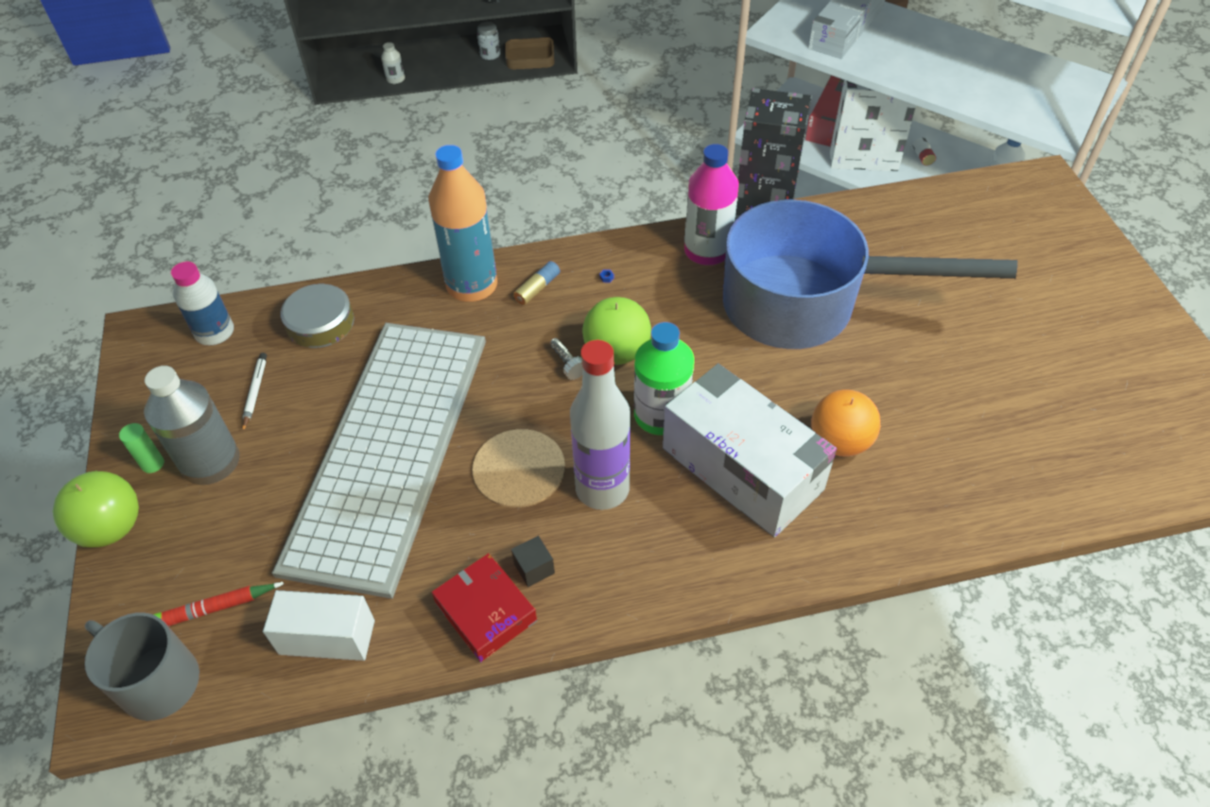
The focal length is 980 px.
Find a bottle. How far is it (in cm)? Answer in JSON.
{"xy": [600, 432], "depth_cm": 96.3}
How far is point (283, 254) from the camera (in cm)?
248.1
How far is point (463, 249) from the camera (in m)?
1.199
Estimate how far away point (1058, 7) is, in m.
1.677
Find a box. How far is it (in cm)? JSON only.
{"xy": [319, 625], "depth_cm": 93.8}
